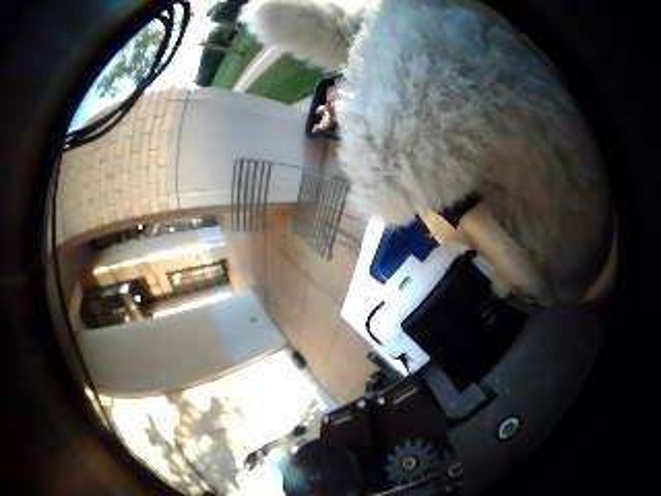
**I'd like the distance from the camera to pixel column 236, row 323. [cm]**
300.8 cm

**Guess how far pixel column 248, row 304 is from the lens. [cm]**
356.8 cm

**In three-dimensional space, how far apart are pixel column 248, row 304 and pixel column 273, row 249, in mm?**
2151 mm

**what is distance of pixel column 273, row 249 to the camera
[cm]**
247.2 cm

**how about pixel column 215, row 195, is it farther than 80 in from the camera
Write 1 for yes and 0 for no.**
0

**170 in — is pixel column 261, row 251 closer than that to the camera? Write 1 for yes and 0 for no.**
1

